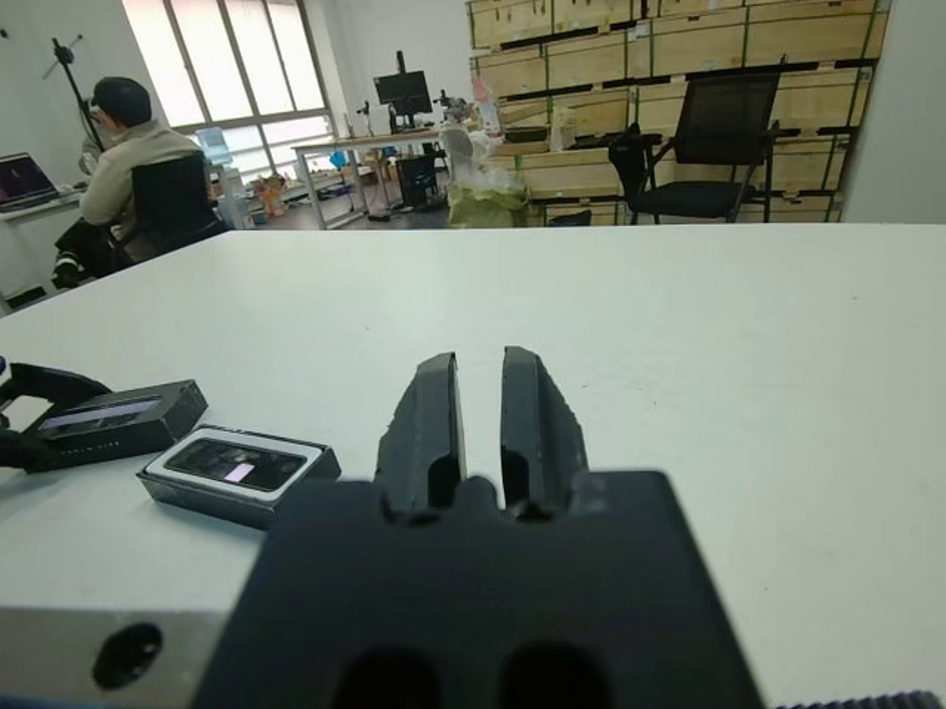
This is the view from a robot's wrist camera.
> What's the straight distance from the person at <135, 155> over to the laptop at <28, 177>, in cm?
102.4 cm
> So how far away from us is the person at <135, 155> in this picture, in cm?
172.3 cm
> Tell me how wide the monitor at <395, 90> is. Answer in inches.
15.7 in
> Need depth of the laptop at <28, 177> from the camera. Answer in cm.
213.5 cm
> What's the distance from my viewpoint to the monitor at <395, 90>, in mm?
3559 mm
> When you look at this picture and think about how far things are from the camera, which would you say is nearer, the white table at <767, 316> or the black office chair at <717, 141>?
the white table
